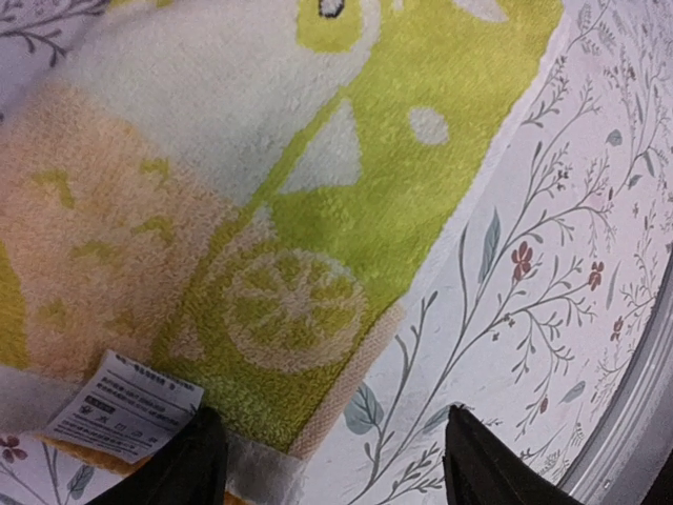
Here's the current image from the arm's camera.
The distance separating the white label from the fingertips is 57 mm.
